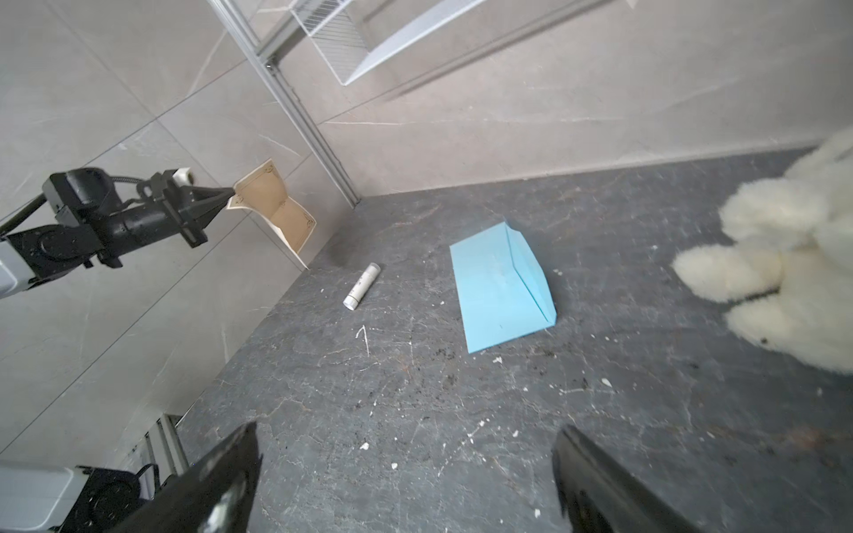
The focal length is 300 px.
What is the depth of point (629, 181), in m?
0.446
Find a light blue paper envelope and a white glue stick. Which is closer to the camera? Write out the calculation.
Light blue paper envelope: at (502, 285), depth ≈ 43.5 cm
White glue stick: at (368, 276), depth ≈ 59.5 cm
Compare the depths: 43.5 < 59.5
Answer: light blue paper envelope
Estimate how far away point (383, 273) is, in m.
0.615
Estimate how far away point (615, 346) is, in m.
0.313
